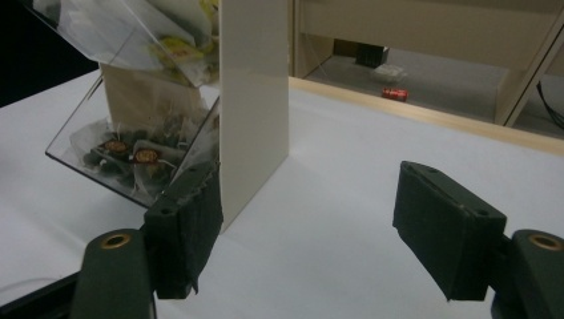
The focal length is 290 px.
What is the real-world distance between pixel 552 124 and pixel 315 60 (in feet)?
4.347

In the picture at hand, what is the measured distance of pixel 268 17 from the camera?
0.215m

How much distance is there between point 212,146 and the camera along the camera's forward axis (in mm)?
212

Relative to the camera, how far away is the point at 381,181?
0.303 metres

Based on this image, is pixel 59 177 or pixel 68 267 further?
pixel 59 177

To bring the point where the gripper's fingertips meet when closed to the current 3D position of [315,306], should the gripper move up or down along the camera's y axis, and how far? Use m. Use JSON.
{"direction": "down", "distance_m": 0.100}

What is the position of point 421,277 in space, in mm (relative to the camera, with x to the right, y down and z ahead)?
(109, 92, 224)

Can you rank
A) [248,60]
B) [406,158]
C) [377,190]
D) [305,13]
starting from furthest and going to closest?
[305,13] → [406,158] → [377,190] → [248,60]

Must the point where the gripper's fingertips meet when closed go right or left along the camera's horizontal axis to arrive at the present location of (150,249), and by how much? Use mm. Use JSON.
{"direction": "left", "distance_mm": 40}

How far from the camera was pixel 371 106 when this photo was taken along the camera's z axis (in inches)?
16.81

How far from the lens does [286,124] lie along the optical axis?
0.305m

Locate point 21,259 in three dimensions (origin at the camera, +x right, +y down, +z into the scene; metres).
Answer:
(-0.220, 0.085, 0.244)

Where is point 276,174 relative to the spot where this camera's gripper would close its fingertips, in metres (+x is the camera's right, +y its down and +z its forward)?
(-0.015, 0.010, 0.200)

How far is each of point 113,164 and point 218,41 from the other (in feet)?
0.425

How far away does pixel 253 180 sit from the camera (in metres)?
0.278

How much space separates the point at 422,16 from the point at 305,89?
1110mm

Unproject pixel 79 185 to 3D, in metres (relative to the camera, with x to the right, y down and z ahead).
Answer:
(-0.217, 0.028, 0.308)

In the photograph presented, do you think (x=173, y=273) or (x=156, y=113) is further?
(x=156, y=113)

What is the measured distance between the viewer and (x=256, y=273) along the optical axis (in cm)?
22.9

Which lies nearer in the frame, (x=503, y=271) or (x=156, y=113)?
(x=503, y=271)

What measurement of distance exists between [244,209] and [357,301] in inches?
4.96

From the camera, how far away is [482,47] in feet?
4.065

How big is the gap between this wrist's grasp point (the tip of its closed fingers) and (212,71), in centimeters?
11.6

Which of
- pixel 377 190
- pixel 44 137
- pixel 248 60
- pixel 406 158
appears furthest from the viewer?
pixel 44 137

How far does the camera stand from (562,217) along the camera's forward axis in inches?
10.47

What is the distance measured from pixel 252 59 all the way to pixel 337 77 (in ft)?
5.809

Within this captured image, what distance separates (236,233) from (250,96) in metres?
0.120
